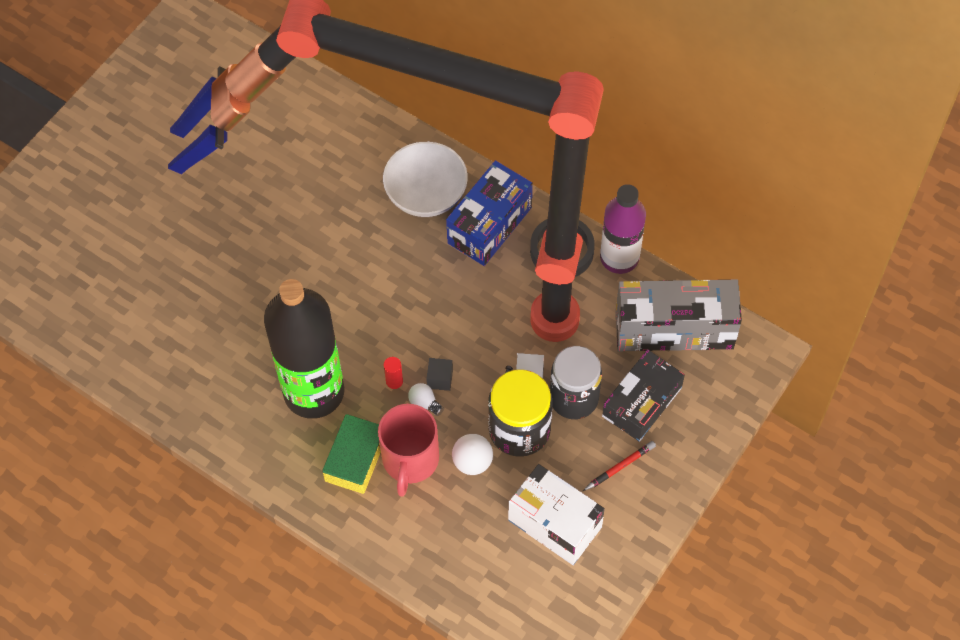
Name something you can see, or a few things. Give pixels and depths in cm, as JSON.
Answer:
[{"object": "bulb", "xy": [424, 398], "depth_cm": 248.9}, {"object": "mug", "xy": [408, 444], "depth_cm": 248.6}]

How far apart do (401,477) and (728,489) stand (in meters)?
1.12

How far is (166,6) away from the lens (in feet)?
9.30

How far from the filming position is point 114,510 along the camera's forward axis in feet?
10.92

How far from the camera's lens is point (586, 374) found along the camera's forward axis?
7.936ft

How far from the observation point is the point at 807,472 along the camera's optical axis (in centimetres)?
335.1

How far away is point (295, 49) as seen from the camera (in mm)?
2192

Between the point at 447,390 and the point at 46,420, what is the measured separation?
118.9cm

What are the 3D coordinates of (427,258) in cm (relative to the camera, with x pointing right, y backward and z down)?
(-7.8, -262.4, -9.1)

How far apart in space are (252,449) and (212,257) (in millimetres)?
317

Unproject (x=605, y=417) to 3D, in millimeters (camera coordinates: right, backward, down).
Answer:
(177, -2501, 138)

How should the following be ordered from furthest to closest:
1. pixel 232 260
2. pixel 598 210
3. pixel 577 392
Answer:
pixel 598 210 → pixel 232 260 → pixel 577 392

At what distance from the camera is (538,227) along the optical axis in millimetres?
2619

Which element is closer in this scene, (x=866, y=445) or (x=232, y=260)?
(x=232, y=260)

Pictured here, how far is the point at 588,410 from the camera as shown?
2484 mm

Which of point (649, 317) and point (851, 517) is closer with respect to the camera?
point (649, 317)

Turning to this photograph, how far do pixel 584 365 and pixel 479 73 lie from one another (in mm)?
507

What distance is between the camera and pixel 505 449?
8.086ft
